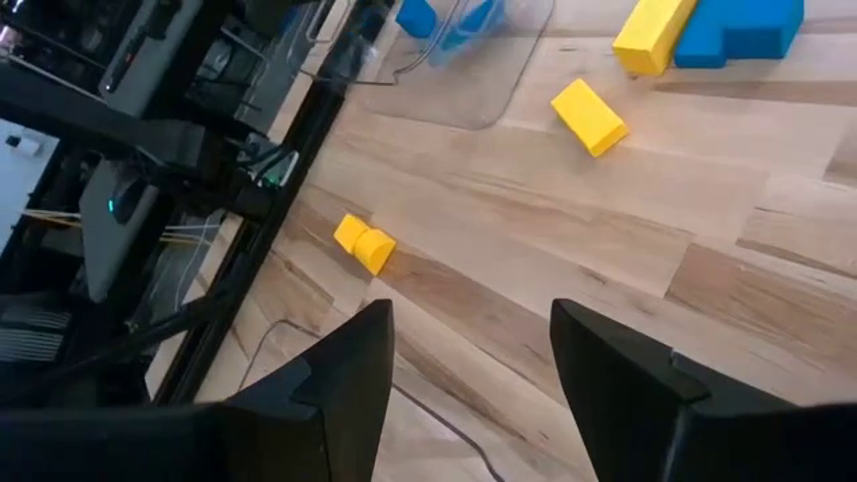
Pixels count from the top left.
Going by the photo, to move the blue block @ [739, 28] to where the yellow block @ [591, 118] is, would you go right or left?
left
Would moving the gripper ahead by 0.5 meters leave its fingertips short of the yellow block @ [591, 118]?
no
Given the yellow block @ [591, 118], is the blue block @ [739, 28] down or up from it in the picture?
up
